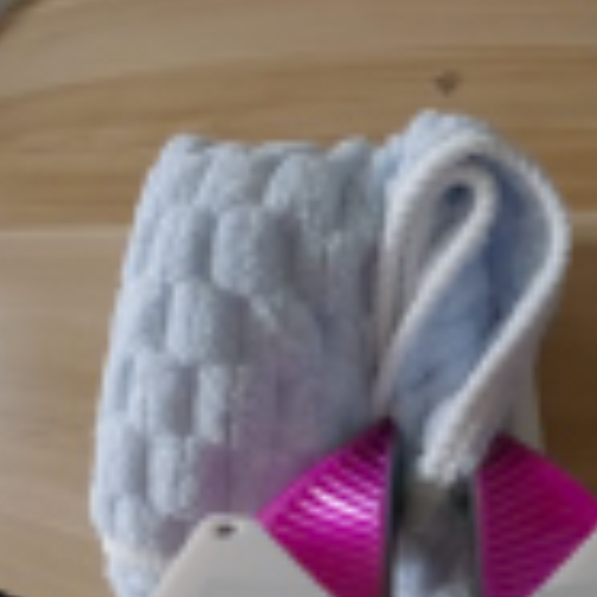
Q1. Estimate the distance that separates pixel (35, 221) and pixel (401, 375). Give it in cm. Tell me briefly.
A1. ~28.3 cm

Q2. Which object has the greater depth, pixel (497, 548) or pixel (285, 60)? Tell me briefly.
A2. Pixel (285, 60).

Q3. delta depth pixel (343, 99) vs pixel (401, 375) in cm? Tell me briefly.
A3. Depth difference is 18.2 cm.

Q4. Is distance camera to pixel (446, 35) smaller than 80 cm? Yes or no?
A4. yes

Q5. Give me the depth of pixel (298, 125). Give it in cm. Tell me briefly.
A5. The camera is 32.8 cm from pixel (298, 125).

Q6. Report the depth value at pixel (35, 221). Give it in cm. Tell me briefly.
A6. Maybe 33.7 cm.

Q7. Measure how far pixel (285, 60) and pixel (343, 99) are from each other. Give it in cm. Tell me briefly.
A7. Close to 6.2 cm.

